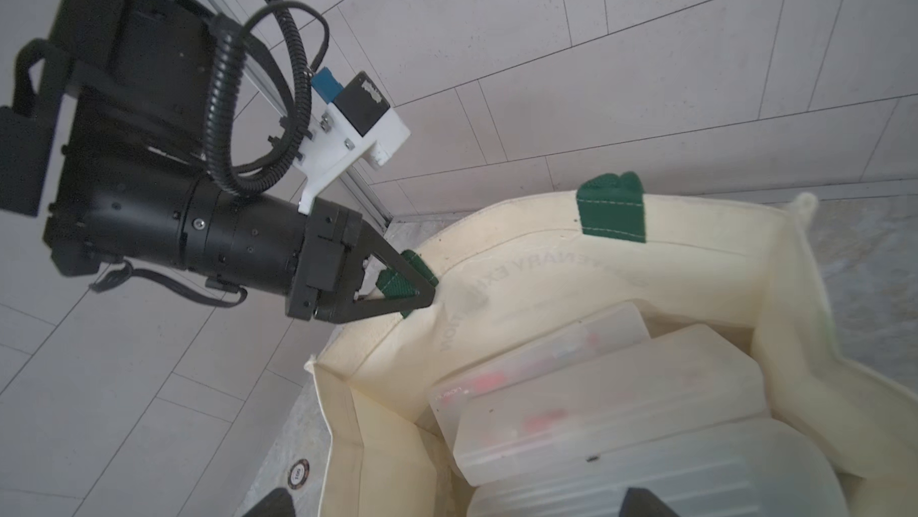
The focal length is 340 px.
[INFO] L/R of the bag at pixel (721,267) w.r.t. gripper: Right
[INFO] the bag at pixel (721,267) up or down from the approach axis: Up
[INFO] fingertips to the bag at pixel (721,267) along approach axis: 11.4 cm
